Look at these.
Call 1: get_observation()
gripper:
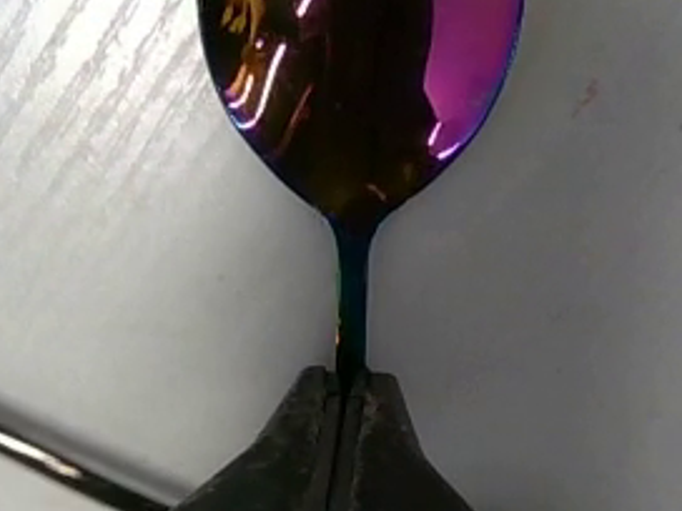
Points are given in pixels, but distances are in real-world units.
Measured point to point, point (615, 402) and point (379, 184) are 55 millimetres apart.
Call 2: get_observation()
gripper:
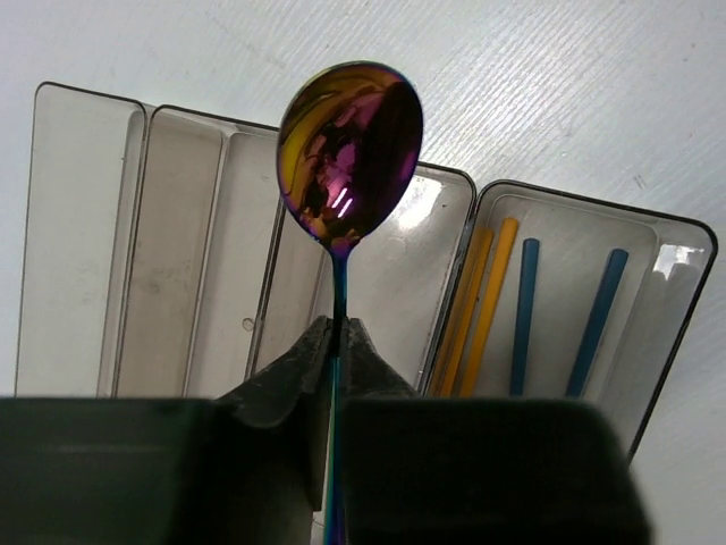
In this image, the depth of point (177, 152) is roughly 280 millimetres.
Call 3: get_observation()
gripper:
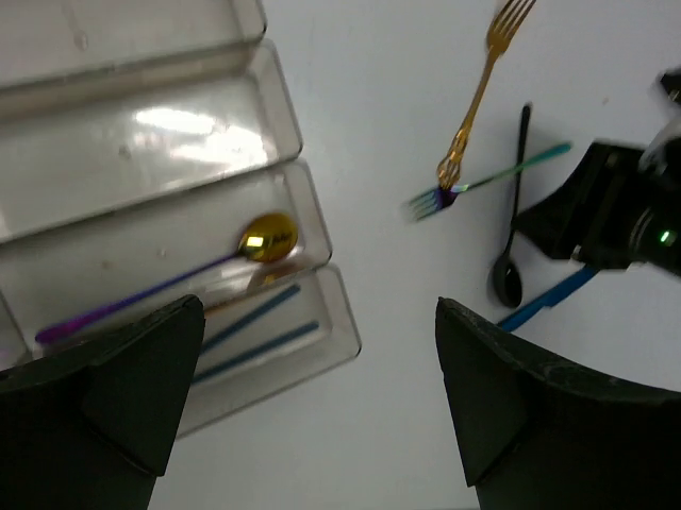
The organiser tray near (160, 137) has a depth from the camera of 315 millimetres.
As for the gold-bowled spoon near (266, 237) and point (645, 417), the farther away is the gold-bowled spoon near (266, 237).
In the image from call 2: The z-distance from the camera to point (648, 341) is 203 millimetres.
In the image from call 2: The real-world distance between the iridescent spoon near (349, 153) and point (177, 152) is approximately 195 millimetres.
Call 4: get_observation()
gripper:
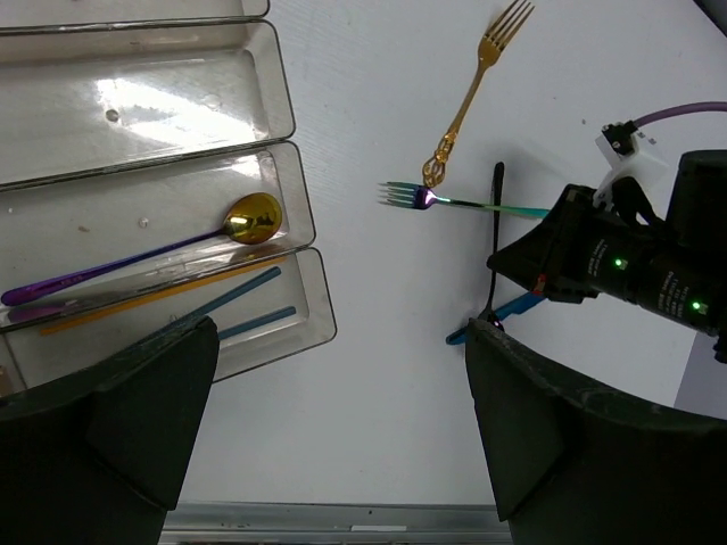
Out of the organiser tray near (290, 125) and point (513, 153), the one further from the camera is point (513, 153).
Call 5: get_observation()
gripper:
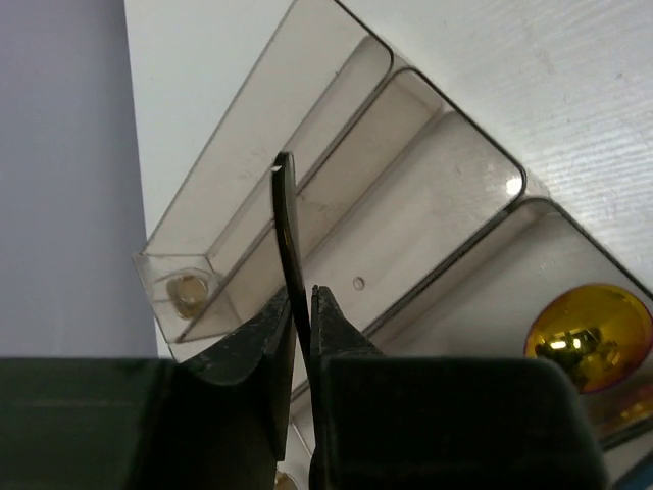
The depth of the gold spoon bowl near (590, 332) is 173 millimetres.
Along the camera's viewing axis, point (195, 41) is 365 millimetres out.
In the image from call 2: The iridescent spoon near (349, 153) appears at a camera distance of 125 millimetres.
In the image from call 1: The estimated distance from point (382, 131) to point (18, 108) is 52 millimetres.
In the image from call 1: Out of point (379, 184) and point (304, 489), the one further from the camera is point (379, 184).
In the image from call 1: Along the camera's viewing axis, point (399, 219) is 143 millimetres out.
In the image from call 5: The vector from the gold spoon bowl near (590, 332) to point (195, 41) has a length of 377 millimetres.
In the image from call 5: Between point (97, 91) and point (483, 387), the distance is 519 millimetres.
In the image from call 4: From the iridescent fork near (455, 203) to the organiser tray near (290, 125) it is 186 millimetres.
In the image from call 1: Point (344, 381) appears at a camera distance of 139 millimetres.
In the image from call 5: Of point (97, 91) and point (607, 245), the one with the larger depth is point (97, 91).
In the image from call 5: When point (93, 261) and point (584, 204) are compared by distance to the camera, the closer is point (584, 204).
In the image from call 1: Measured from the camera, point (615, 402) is 152 millimetres away.
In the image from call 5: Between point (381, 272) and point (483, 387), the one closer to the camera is point (483, 387).
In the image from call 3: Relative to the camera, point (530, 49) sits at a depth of 426 millimetres.
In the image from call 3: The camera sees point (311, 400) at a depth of 383 millimetres.
